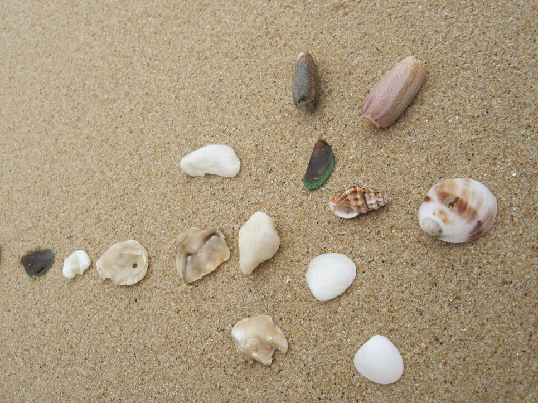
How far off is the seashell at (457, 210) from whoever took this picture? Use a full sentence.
The camera is separated from the seashell at (457, 210) by 0.182 meters.
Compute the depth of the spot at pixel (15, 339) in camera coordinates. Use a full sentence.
The distance from the camera to the spot at pixel (15, 339) is 0.256 meters.
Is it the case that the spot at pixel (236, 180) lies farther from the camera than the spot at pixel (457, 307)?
Yes.
